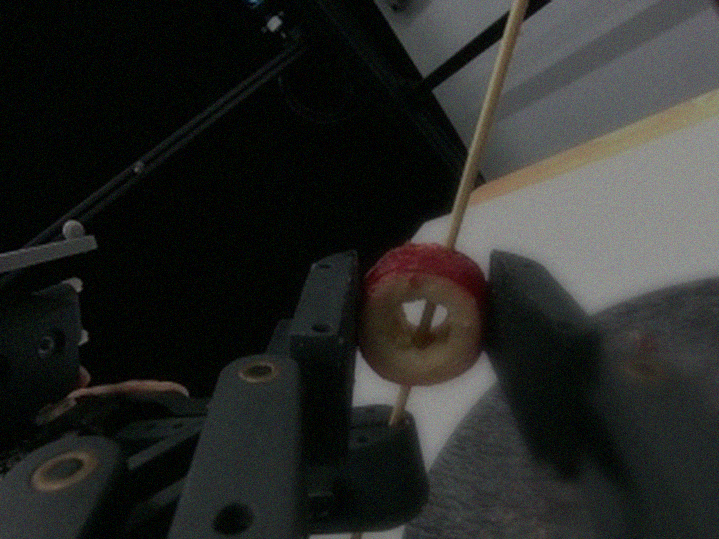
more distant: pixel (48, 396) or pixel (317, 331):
Pixel (48, 396).
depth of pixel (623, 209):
32.2 cm.
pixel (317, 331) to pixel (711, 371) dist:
17.0 cm.
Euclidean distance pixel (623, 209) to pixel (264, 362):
32.1 cm.
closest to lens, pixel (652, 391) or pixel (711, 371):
Pixel (652, 391).
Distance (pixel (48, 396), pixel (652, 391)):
16.4 cm.
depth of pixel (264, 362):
7.1 cm.
